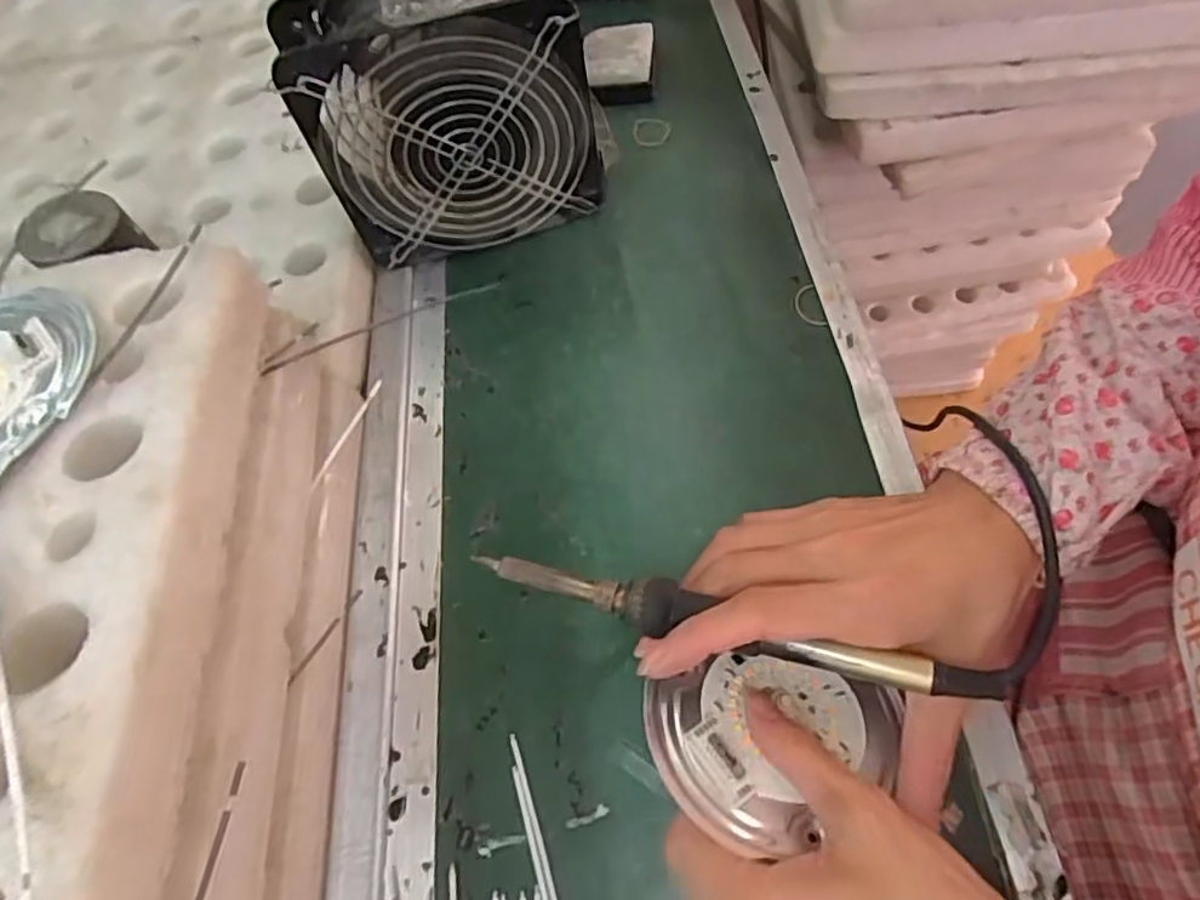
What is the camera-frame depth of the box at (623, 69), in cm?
52.9
